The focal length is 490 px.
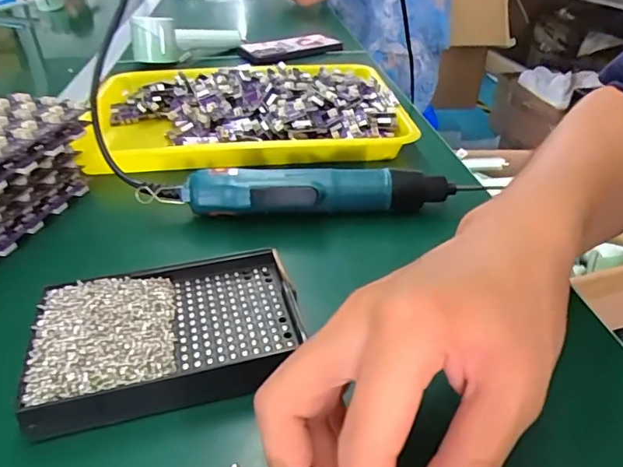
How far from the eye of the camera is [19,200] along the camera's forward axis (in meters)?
0.365

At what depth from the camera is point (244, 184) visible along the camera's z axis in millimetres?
364

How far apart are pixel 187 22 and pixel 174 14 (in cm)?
6.3

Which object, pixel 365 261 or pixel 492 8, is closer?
pixel 365 261

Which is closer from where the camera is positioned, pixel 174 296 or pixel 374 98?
pixel 174 296

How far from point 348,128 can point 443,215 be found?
147mm

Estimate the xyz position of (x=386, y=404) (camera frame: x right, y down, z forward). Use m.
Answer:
(0.024, 0.054, 0.157)

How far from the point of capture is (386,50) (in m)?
1.104

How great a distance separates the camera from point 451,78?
1.765 metres

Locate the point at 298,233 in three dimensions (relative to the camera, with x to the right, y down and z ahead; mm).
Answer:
(-10, 0, 391)

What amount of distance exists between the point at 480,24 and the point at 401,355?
1.702 meters

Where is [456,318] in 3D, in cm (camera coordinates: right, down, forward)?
(4.8, 2.8, 16.3)

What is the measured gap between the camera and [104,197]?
0.432 m

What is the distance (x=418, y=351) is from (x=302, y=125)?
34.4 centimetres

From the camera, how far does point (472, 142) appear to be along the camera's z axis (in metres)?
2.203

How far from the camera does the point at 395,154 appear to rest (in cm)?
46.9

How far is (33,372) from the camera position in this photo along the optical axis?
0.234 m

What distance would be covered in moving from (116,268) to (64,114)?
0.126 metres

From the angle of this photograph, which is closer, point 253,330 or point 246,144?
point 253,330

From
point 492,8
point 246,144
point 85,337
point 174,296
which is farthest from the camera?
point 492,8

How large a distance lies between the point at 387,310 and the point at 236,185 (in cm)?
22.2

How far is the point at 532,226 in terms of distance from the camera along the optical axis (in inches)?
8.44

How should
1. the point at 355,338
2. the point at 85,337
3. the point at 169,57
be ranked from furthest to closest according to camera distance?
1. the point at 169,57
2. the point at 85,337
3. the point at 355,338
